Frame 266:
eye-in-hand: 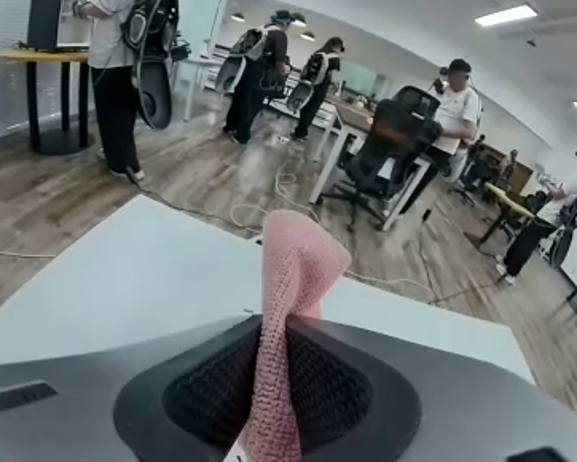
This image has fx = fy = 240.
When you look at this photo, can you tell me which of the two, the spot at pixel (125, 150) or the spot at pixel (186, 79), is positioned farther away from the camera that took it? the spot at pixel (186, 79)
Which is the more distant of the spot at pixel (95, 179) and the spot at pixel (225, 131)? the spot at pixel (225, 131)
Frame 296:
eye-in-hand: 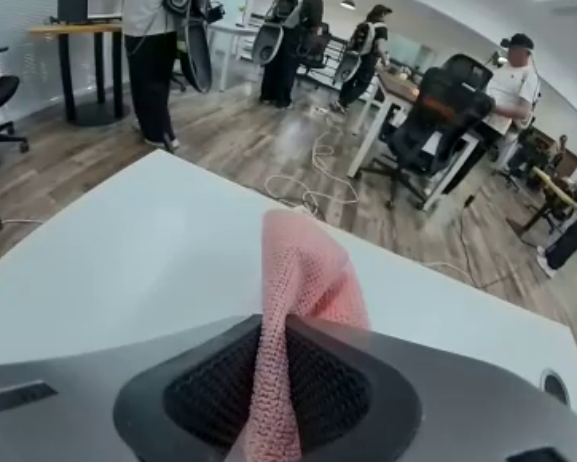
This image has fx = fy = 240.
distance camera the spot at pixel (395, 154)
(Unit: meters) about 1.59m
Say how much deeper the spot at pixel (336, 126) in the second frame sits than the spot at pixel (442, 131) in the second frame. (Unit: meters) about 1.36m
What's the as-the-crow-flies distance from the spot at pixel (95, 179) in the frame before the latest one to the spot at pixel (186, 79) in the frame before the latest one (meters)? about 3.14m
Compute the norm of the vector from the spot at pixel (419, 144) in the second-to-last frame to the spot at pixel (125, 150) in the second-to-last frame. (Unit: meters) about 2.02m
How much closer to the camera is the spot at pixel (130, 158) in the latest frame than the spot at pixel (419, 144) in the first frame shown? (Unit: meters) 0.22m
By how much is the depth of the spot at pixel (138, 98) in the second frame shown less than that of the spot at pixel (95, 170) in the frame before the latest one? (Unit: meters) 0.19m
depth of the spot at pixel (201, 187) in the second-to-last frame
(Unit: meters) about 1.71m
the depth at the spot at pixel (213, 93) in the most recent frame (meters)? about 2.46m
